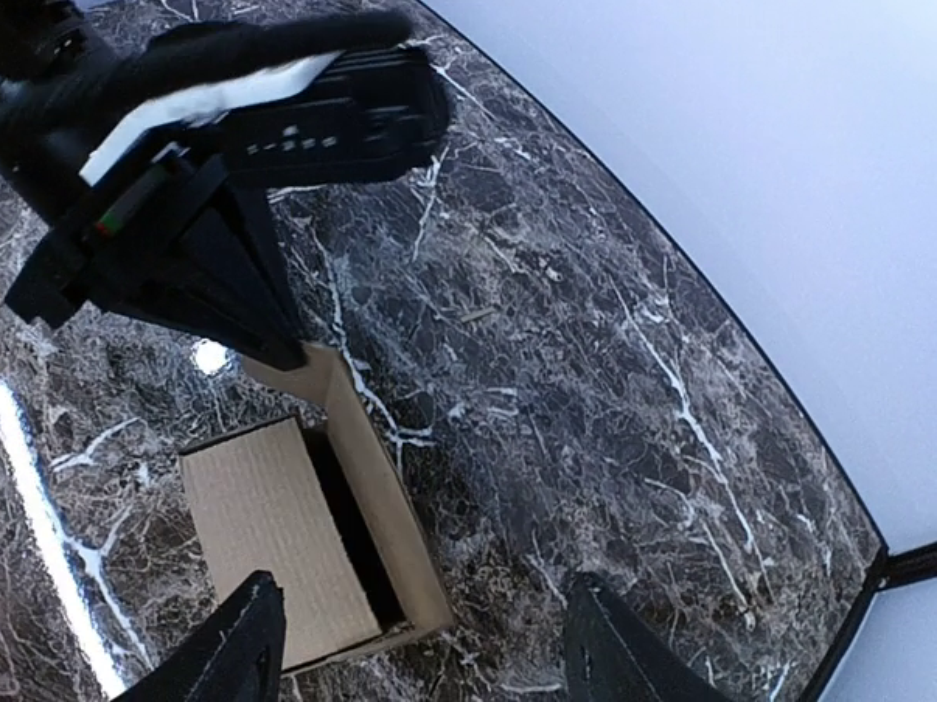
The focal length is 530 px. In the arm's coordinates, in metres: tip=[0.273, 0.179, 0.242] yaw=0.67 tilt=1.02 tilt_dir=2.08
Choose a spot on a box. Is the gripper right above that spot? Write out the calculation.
Box: pixel (292, 500)
Where the gripper would land: (355, 612)
Gap right in the image: about -0.028 m
Gap up in the image: about 0.047 m
Image right, in the arm's axes = (cos(yaw), sin(yaw)) = (cos(0.67), sin(0.67)) = (0.784, 0.621)
Image up, in the arm's axes = (-sin(yaw), cos(yaw)) = (-0.621, 0.784)
Move = gap right * image right + gap up * image up = -0.028 * (0.784, 0.621) + 0.047 * (-0.621, 0.784) = (-0.051, 0.019) m
Goal = tip + move = (0.273, 0.179) + (-0.051, 0.019) = (0.222, 0.198) m
Length of the move = sqrt((-0.051)^2 + 0.019^2) = 0.054 m
Lined up (within 0.02 m)? 0.054 >= 0.02, so no
